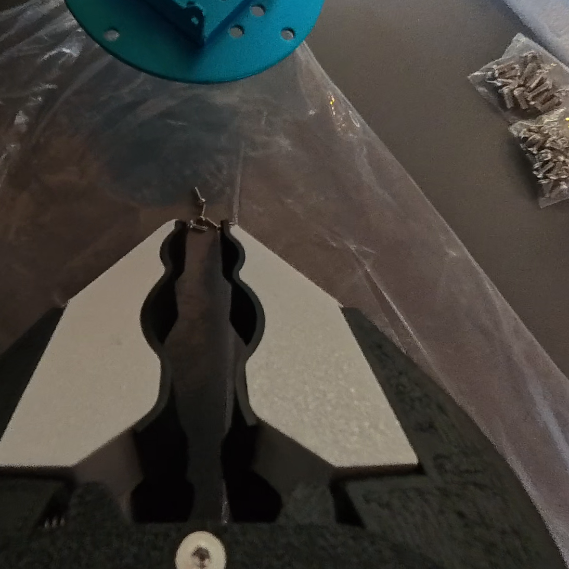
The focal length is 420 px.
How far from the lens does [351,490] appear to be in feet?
0.21

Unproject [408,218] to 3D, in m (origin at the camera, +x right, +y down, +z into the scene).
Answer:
(0.047, -0.027, 0.179)

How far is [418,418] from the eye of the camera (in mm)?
77

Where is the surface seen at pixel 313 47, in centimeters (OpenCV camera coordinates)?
(1.1, -10.4, 18.5)

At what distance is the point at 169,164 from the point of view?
0.15 m

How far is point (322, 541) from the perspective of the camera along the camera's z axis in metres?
0.05

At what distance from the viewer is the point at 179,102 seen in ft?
0.53

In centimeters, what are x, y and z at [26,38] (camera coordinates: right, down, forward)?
(-10.1, -9.7, 14.6)

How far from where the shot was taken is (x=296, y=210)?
0.17m

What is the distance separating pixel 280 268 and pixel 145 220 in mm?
64

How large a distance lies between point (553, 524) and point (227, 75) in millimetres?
186

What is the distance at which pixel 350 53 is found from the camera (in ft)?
0.62

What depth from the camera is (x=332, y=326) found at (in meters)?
0.09

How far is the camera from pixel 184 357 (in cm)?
14.1

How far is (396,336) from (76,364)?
12.1 cm
